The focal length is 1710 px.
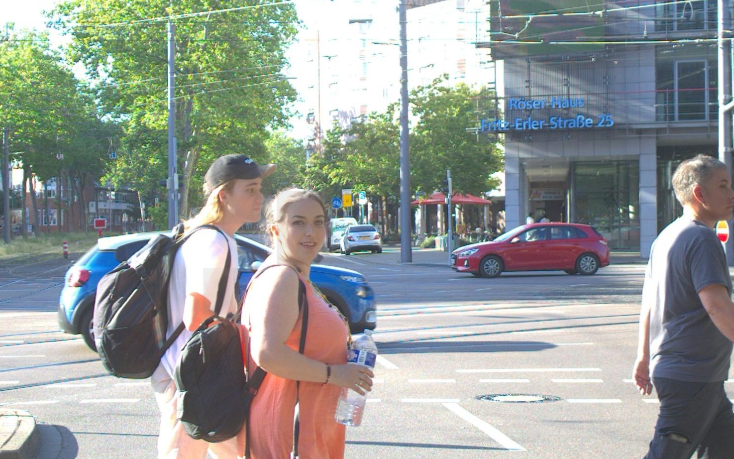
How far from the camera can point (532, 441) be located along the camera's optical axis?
12.3 metres

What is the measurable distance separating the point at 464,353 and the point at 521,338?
109 inches

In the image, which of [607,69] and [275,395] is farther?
[607,69]

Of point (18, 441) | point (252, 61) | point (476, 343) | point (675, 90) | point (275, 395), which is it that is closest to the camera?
point (275, 395)

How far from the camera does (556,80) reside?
65045 millimetres

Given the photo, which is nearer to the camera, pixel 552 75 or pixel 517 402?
pixel 517 402

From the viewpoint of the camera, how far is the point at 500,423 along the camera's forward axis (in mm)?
13365

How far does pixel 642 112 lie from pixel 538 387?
48669 mm

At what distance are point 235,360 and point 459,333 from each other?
18786 millimetres

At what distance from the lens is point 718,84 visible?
63343 mm

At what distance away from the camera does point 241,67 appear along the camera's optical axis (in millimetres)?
78377

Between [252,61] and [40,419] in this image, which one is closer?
[40,419]

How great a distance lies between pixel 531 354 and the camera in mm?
19640

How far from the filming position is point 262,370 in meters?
5.21

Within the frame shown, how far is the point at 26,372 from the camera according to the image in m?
18.5

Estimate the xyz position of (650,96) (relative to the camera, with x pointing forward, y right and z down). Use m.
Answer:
(63.60, 10.52, -4.90)

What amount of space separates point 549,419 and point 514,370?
14.4 feet

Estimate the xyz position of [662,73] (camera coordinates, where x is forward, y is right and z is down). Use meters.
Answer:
(63.48, 10.92, -5.72)

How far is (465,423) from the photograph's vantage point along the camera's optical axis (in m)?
13.3

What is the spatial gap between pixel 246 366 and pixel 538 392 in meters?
10.7

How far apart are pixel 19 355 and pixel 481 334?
21.7 feet

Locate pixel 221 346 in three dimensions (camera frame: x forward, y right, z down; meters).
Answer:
(5.48, -0.47, 0.37)

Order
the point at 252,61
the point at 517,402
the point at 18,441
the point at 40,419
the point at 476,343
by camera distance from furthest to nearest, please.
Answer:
the point at 252,61
the point at 476,343
the point at 517,402
the point at 40,419
the point at 18,441
